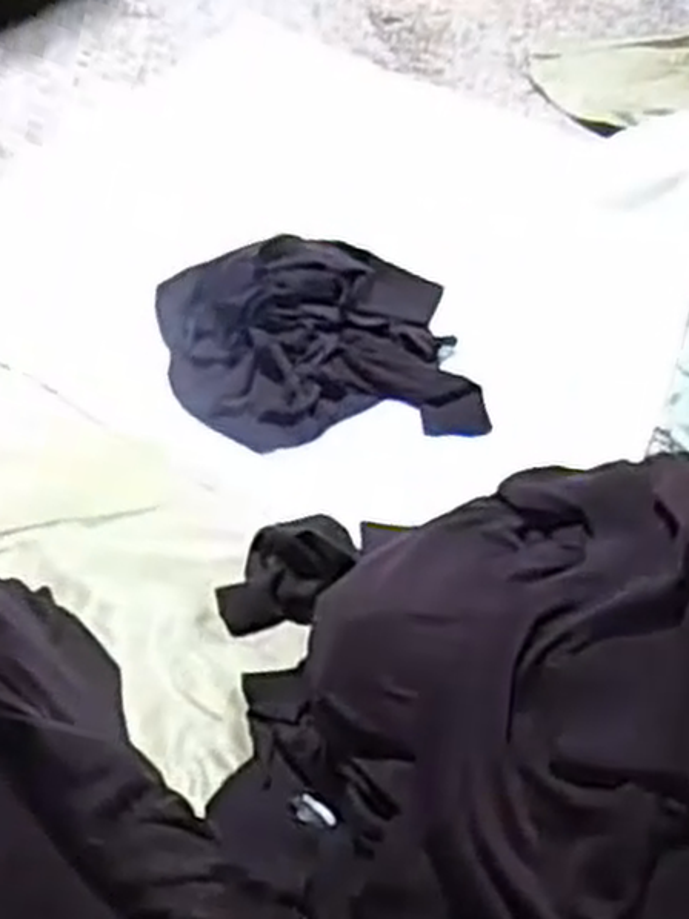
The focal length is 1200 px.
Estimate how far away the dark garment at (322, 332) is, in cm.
143.0
